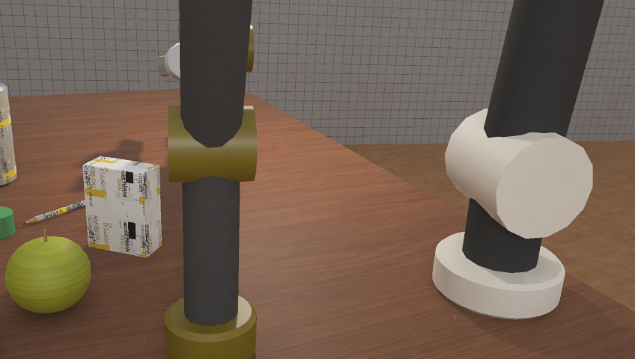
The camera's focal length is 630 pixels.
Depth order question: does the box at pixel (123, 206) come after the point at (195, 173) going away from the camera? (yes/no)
Yes.
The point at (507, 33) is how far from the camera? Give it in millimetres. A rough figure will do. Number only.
533
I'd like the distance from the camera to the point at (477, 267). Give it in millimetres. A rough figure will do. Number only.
571
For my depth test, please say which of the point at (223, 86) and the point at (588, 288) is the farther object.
point at (588, 288)
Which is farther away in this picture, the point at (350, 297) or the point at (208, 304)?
point at (350, 297)
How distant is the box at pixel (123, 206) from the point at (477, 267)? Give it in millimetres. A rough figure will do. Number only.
339
